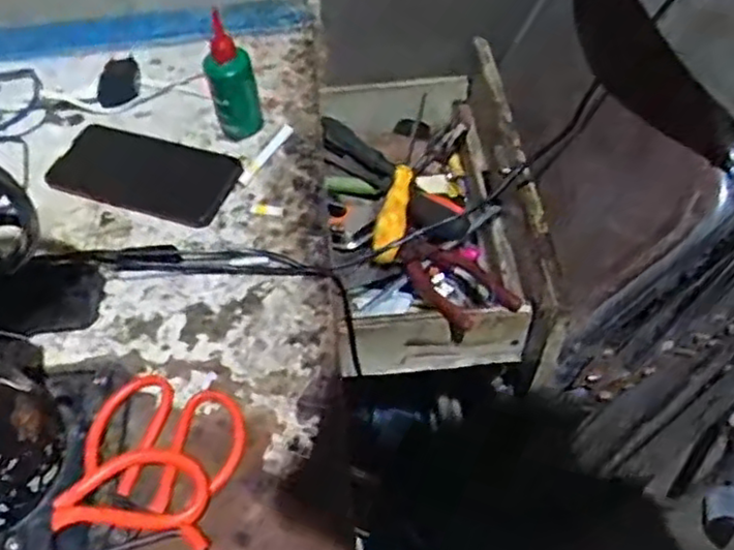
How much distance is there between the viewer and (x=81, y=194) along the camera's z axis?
617mm

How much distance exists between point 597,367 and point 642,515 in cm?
56.8

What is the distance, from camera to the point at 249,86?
0.625 m

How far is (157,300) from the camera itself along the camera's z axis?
0.544 meters

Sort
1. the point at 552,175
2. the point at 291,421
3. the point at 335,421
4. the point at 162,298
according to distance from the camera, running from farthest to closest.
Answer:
the point at 335,421
the point at 552,175
the point at 162,298
the point at 291,421

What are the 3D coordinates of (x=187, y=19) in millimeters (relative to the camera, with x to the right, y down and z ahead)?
(-186, -266, 735)

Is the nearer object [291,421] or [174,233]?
[291,421]

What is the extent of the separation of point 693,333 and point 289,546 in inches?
20.48

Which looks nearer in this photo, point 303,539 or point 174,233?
point 303,539

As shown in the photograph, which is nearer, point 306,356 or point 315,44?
point 306,356

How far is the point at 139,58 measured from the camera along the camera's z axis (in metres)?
0.718

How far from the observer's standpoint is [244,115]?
2.090ft

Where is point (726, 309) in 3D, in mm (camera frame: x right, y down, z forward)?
(373, 36, 735)

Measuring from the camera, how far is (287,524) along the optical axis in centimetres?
43.7

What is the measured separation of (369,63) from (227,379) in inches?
33.53

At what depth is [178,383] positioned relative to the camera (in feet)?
1.662

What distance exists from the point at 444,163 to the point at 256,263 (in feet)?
1.014

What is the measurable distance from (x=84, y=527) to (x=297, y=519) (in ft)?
0.438

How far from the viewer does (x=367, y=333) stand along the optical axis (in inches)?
23.98

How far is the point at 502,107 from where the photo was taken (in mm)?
720

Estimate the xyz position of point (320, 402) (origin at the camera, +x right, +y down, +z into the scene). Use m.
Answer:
(-0.032, 0.089, 0.494)

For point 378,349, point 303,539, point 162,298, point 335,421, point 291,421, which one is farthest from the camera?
point 335,421

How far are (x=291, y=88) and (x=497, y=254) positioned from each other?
26.3cm
